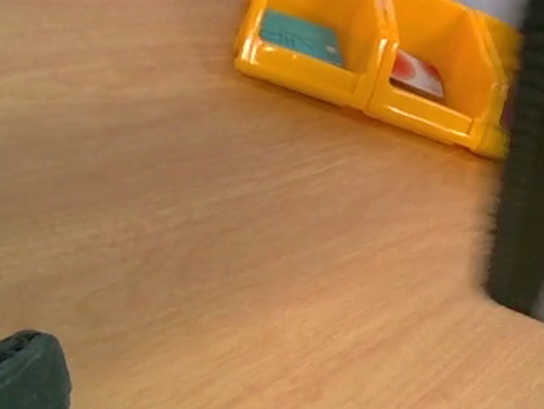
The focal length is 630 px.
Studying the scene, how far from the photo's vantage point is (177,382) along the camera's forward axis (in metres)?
0.36

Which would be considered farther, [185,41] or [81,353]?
[185,41]

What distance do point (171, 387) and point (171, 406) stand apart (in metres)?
0.01

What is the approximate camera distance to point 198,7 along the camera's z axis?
0.60 meters

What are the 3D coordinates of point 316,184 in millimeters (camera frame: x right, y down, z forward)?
(36, -16, 502)

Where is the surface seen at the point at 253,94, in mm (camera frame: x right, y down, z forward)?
(-15, -96, 548)

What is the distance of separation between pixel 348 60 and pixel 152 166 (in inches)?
9.28

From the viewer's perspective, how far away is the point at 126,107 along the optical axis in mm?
481

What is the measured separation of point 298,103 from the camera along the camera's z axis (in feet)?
1.84

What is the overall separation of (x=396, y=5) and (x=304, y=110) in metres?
0.19

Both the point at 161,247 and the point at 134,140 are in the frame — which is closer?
the point at 161,247

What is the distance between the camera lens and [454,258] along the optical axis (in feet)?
1.66

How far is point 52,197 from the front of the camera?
0.41 metres

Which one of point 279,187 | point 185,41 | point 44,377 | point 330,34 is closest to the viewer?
point 44,377

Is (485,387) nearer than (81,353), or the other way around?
(81,353)

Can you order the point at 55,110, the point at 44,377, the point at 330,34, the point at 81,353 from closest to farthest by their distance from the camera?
the point at 44,377
the point at 81,353
the point at 55,110
the point at 330,34

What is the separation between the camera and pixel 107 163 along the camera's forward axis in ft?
1.45

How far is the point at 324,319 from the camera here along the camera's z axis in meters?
0.42

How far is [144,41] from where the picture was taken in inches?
21.21

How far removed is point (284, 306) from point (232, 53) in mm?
259

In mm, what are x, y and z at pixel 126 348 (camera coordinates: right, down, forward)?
(-77, 77, 363)

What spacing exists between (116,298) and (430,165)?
1.053 ft

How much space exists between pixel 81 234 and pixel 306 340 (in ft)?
0.50
